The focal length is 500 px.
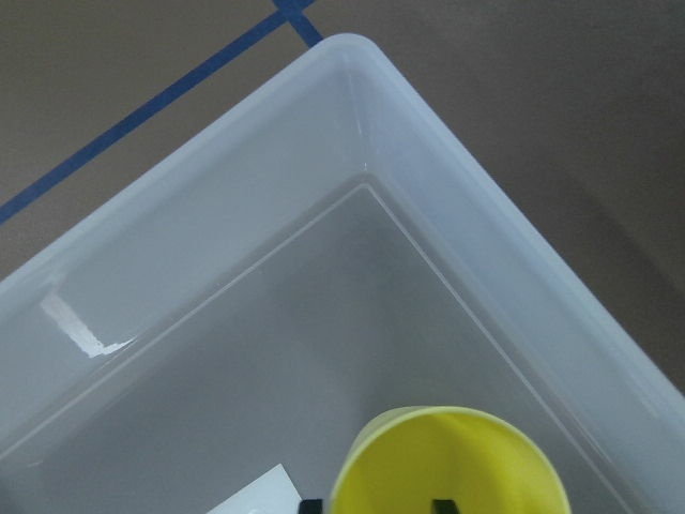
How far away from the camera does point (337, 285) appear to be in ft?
0.847

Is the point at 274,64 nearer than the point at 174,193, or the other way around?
the point at 174,193

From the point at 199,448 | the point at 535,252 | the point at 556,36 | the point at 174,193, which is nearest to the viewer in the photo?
the point at 535,252

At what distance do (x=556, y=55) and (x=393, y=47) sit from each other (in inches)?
3.46

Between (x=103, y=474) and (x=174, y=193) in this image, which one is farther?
(x=103, y=474)

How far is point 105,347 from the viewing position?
0.258 meters

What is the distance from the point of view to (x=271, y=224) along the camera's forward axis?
261 mm

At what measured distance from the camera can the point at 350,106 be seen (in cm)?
21.8

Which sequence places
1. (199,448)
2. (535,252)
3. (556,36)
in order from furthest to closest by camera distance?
1. (556,36)
2. (199,448)
3. (535,252)

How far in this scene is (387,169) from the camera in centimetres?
26.0

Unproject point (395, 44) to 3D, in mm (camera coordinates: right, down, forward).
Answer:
(30, -121, 281)

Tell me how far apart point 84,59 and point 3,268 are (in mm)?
133

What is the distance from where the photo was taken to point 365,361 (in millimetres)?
249

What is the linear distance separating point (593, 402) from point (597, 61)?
6.99 inches

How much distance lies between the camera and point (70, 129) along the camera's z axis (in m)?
0.294

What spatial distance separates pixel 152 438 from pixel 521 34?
0.291 m

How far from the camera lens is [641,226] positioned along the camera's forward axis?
246 mm

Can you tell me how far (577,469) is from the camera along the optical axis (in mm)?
229

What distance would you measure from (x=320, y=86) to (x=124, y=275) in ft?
0.380

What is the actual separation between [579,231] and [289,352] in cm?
15.8

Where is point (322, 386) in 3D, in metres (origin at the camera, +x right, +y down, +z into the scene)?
(-0.010, 0.063, 0.249)

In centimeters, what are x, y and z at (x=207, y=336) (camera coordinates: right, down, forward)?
(-7.1, 4.0, 26.1)
